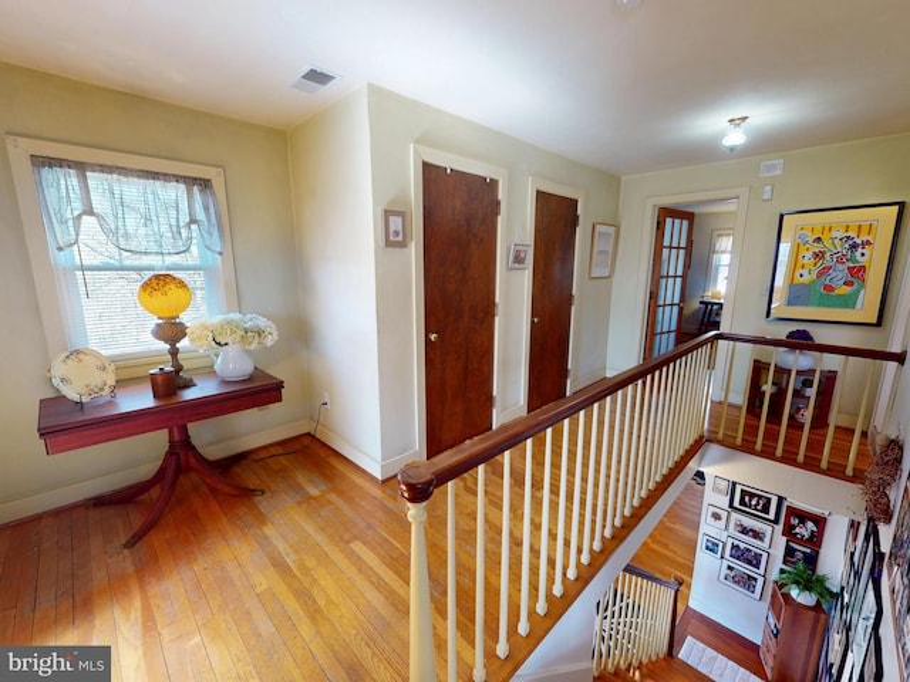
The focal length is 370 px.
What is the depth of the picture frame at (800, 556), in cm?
335.7
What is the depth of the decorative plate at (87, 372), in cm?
174.8
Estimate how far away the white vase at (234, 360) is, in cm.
217.4
